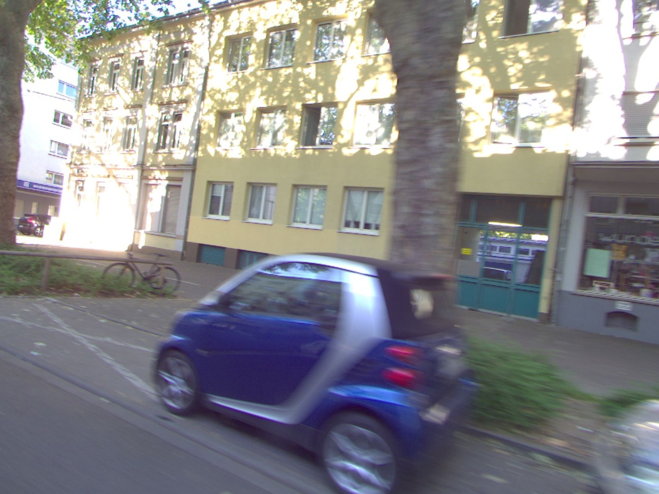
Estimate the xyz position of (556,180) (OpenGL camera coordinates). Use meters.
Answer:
(7.14, 2.02, -14.31)

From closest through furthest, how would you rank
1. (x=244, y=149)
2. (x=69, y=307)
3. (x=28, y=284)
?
(x=69, y=307)
(x=28, y=284)
(x=244, y=149)

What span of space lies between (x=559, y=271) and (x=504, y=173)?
3.52m

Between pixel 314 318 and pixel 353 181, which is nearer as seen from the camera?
pixel 314 318

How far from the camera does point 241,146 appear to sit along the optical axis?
2108 centimetres

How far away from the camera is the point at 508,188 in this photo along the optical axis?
49.2 ft

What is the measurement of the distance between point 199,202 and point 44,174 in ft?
90.5

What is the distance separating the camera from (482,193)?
50.6 feet

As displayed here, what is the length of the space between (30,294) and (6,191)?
4.39 m

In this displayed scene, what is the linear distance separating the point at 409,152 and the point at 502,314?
11466 mm

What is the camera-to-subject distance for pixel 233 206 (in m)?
21.0

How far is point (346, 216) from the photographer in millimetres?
18363

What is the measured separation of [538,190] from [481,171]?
74.4 inches

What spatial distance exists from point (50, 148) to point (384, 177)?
37.5m

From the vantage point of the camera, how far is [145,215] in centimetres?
2474

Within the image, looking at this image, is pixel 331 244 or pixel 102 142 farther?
pixel 102 142

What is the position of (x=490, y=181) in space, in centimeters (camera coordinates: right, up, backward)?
(543, 213, -1531)

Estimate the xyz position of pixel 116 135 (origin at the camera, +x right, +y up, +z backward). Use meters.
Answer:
(-12.75, 6.40, -26.42)

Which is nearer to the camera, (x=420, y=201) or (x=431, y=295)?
(x=431, y=295)

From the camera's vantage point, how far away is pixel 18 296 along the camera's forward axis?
8187 mm

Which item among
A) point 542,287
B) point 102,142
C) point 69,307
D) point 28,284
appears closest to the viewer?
point 69,307

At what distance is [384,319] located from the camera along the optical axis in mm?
3005

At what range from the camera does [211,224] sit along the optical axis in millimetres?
21702
